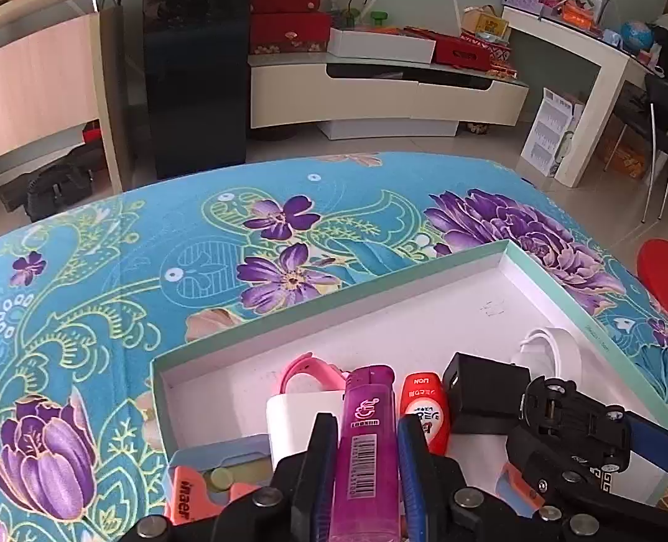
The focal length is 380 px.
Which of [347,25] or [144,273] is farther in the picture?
[347,25]

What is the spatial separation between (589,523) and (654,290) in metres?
0.436

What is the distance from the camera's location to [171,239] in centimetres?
30.5

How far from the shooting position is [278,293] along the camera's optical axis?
0.276 metres

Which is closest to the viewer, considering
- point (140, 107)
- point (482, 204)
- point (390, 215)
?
point (390, 215)

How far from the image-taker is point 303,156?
1.356 metres

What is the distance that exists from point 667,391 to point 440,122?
61.83 inches

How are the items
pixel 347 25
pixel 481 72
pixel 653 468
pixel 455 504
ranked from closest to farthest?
pixel 455 504 < pixel 653 468 < pixel 347 25 < pixel 481 72

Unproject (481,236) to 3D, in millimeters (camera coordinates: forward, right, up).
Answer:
(347, 140, 36)

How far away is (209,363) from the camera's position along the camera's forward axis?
8.62 inches

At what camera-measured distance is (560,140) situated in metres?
1.422

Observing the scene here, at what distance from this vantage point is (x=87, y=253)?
285mm

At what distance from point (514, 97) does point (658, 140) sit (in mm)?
773

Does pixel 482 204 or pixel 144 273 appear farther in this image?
pixel 482 204

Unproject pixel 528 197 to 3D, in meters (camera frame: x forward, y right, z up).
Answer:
(0.428, 0.239, 0.099)

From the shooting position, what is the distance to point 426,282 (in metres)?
0.280

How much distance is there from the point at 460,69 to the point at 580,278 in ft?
4.730

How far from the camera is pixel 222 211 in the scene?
335 mm

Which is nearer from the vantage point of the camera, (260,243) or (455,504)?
(455,504)

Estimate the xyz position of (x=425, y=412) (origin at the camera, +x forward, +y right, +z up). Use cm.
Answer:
(19.1, 4.9, -7.5)

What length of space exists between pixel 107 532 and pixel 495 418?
0.226 m

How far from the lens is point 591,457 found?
0.432 ft

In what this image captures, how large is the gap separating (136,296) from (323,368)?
15.7cm
